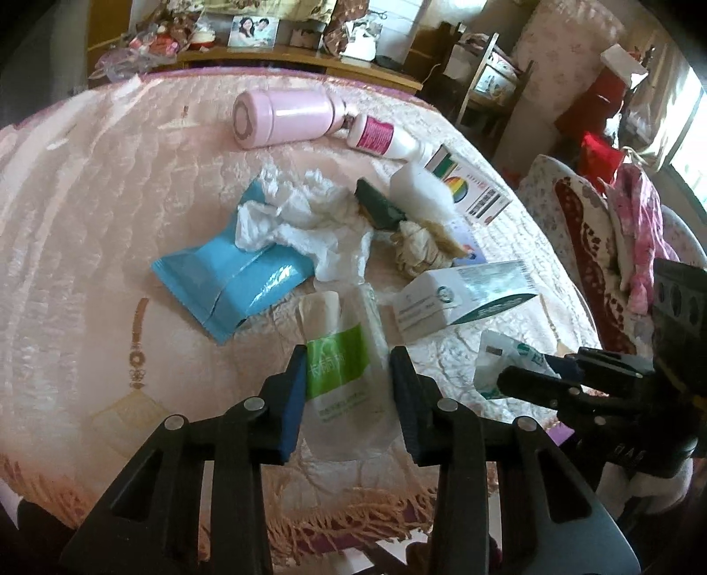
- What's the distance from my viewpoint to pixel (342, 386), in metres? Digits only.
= 0.108
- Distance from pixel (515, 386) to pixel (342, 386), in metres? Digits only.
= 0.089
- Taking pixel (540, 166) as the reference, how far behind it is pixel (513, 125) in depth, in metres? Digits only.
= 0.440
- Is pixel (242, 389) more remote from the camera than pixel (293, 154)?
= No.
